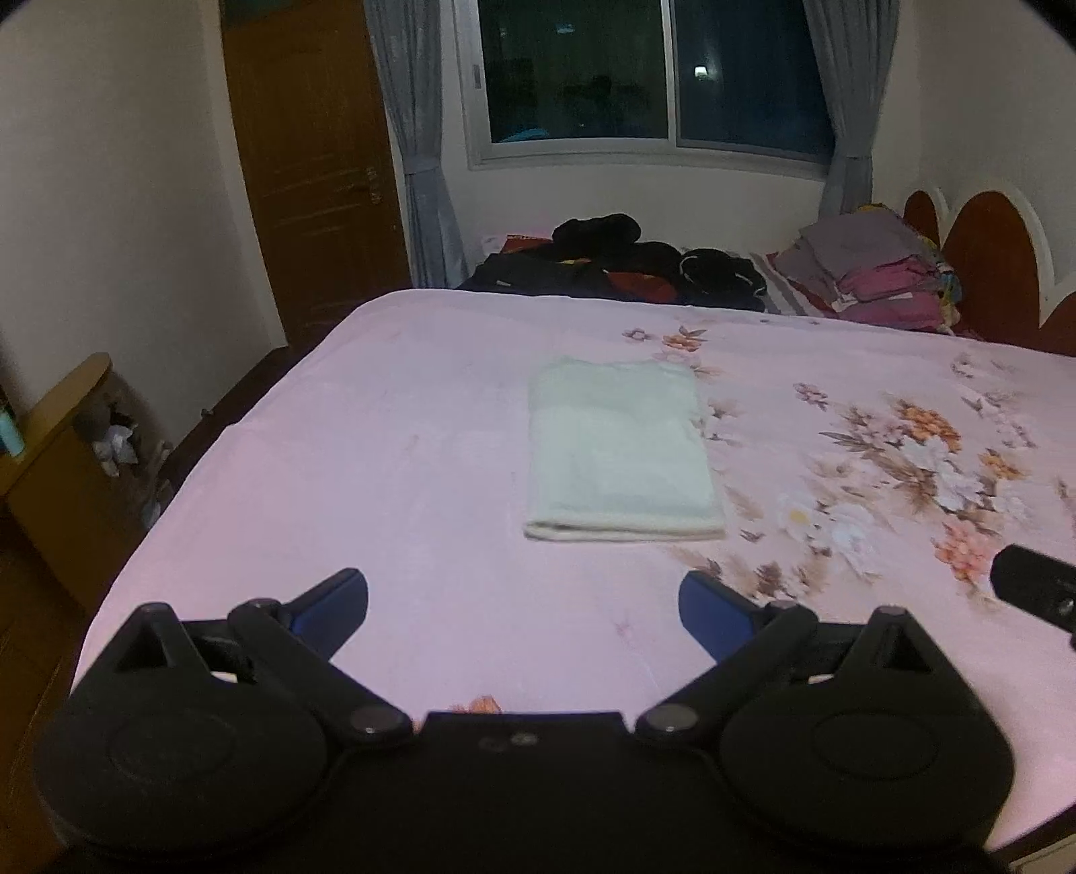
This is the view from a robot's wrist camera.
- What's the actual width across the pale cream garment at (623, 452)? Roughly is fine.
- 0.18 m
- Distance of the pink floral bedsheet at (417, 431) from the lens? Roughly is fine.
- 0.58 m
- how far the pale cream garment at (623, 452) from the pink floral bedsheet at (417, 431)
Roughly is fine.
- 0.24 m
